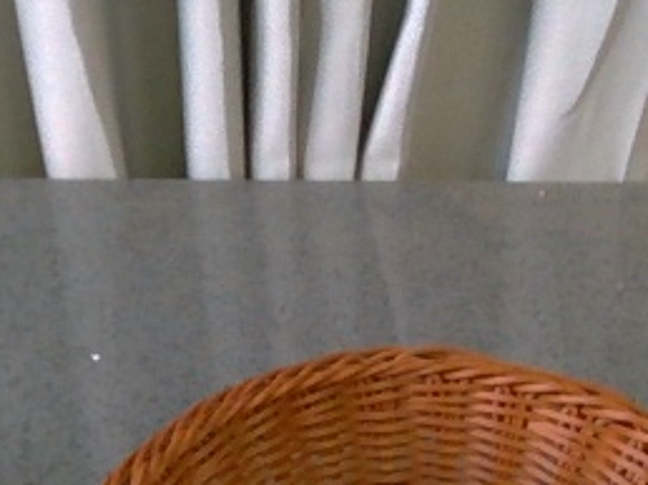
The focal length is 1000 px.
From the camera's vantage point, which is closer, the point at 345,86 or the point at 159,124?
the point at 345,86

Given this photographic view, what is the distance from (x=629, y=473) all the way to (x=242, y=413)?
0.144 m

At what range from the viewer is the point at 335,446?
15.36 inches

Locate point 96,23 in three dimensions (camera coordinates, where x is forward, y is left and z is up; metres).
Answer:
(0.639, 0.144, 0.138)

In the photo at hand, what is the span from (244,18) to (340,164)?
0.113 m

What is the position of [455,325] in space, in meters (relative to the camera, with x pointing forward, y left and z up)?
(0.535, -0.070, -0.045)

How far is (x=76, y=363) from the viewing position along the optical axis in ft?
1.656

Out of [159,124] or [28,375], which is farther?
[159,124]

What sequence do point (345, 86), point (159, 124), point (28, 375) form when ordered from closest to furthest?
point (28, 375)
point (345, 86)
point (159, 124)

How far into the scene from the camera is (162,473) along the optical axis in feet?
1.143

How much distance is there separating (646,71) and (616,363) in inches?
7.96

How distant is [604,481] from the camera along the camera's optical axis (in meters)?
0.369

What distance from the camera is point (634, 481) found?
36.1cm

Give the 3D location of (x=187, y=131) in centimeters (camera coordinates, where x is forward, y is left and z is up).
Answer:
(68.4, 9.3, 7.5)

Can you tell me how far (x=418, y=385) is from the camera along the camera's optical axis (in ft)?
1.289

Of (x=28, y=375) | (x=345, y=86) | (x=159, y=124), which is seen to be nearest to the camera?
(x=28, y=375)

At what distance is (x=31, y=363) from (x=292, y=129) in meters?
0.246

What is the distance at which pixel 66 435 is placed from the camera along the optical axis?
17.90 inches

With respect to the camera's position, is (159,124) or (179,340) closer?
(179,340)

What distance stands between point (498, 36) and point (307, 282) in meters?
0.206

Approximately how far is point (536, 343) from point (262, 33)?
25.5cm

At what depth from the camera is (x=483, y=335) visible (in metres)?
0.526

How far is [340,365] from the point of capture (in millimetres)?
392
